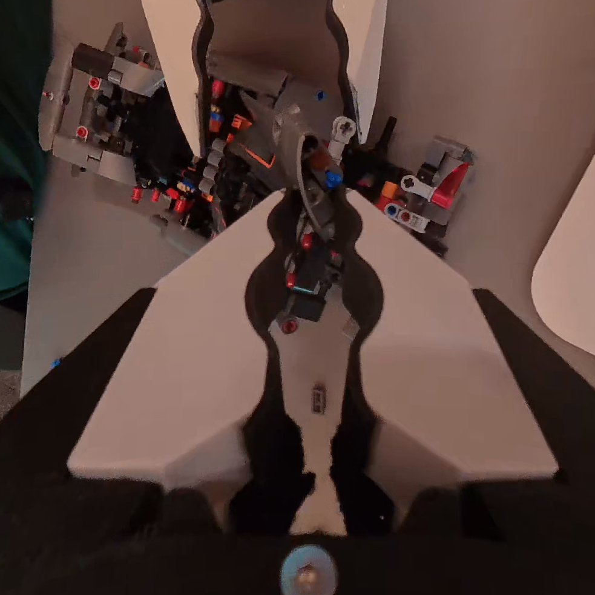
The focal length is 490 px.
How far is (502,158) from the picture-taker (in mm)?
244

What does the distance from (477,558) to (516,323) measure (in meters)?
0.044

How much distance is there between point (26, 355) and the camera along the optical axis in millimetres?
466

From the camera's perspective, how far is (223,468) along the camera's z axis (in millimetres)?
72

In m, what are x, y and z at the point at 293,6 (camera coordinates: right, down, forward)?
(-0.001, -0.184, 0.283)

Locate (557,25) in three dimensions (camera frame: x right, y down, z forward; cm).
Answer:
(13.0, -13.6, 22.0)

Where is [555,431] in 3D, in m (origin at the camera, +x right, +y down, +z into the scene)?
(0.037, 0.018, 0.070)

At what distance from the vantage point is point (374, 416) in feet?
0.237

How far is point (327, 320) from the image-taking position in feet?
1.024

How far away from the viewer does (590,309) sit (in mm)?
237

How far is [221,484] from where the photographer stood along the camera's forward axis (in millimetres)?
74

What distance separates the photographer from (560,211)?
237 mm

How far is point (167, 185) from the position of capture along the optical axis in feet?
1.021
